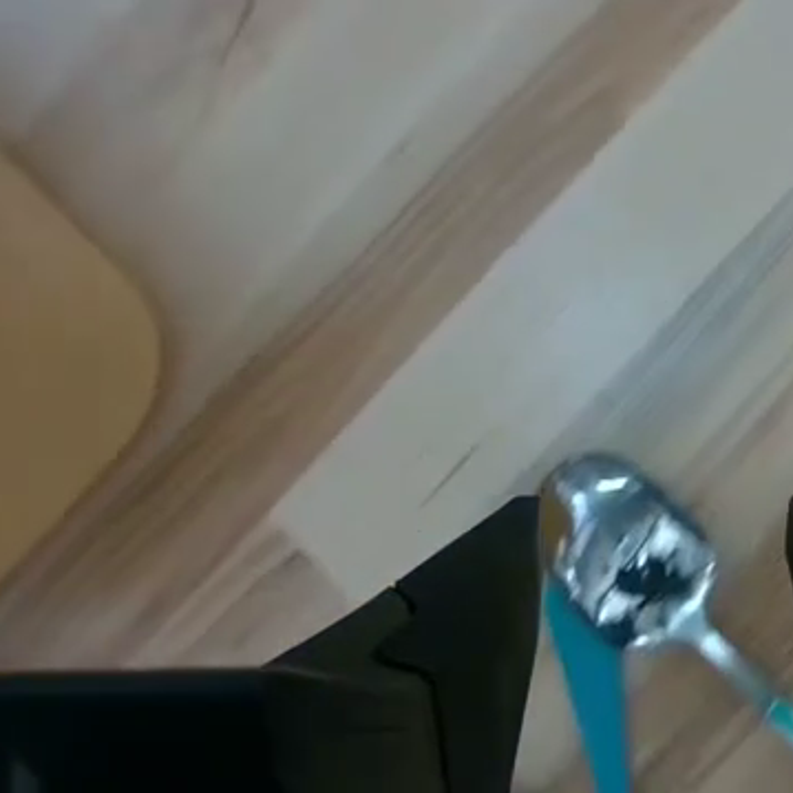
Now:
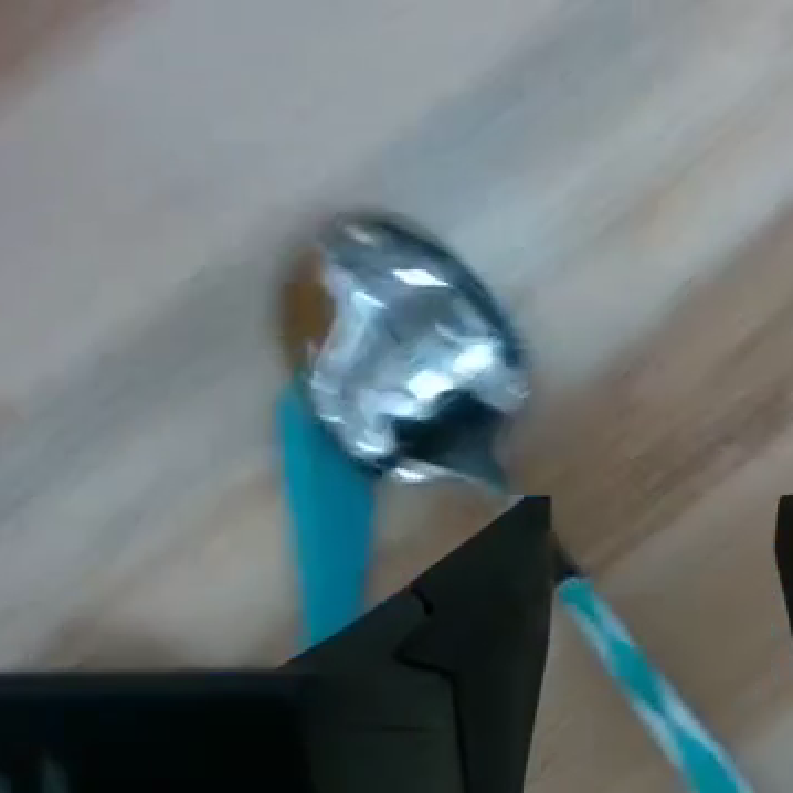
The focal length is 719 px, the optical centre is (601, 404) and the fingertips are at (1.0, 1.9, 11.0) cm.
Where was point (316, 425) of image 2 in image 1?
[571, 604]
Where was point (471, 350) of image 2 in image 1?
[664, 535]
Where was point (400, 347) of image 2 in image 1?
[612, 540]
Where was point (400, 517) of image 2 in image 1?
[640, 670]
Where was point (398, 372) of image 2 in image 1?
[612, 556]
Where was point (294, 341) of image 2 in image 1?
[551, 548]
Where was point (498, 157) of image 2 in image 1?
[673, 390]
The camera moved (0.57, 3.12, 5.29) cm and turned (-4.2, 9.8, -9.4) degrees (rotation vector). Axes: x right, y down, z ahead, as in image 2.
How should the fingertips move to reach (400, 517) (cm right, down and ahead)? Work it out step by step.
In image 1: (640, 670)
Lens distortion: small
Without the rotation = (640, 670) rotated by (4.2, -9.8, 9.4) degrees = (478, 607)
Shift in y = 607 - 517 = 90 px
Pixels from centre = 607 - 404 = 203 px
Depth = (focal length × move down - pixels from centre × move ahead) / shift = (719 × 3.12 - 203 × 5.29) / 90 = (2243.28 - 1073.87) / 90 = 1169.41 / 90 = 13.0 cm
Right of the camera = (x - centre x) × depth / focal length = (400 - 601) × 13.0 / 719 = -3.6 cm
Down from the camera = (y - centre y) × depth / focal length = (517 - 404) × 13.0 / 719 = 2.0 cm
From the fingertips = (right, down, depth) - fingertips = (-3.6, 2.0, 13.0) - (1.0, 1.9, 11.0) = (-4.6, 0.1, 2.0) cm
Would the fingertips close on that exact spot? no
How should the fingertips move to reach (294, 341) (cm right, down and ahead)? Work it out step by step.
In image 1: (551, 548)
Lens distortion: small
Without the rotation = (551, 548) rotated by (4.2, -9.8, 9.4) degrees = (407, 477)
Shift in y = 477 - 341 = 136 px
Pixels from centre = 477 - 404 = 73 px
Depth = (focal length × move down - pixels from centre × move ahead) / shift = (719 × 3.12 - 73 × 5.29) / 136 = (2243.28 - 386.17) / 136 = 1857.11 / 136 = 13.7 cm
Right of the camera = (x - centre x) × depth / focal length = (294 - 601) × 13.7 / 719 = -5.8 cm
Down from the camera = (y - centre y) × depth / focal length = (341 - 404) × 13.7 / 719 = -1.2 cm
From the fingertips = (right, down, depth) - fingertips = (-5.8, -1.2, 13.7) - (1.0, 1.9, 11.0) = (-6.8, -3.1, 2.7) cm
Would the fingertips close on that exact spot? no
